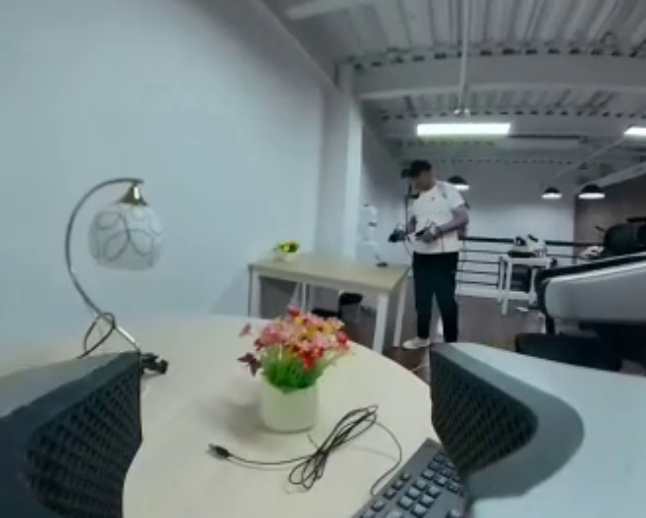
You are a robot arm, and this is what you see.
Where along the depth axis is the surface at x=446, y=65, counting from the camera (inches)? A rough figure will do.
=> 108
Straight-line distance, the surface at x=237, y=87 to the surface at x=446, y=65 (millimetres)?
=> 2463
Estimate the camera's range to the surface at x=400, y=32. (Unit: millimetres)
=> 2375
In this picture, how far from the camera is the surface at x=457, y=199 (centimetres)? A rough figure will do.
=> 251
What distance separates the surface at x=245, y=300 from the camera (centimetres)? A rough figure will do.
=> 216
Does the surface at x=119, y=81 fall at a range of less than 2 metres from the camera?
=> yes
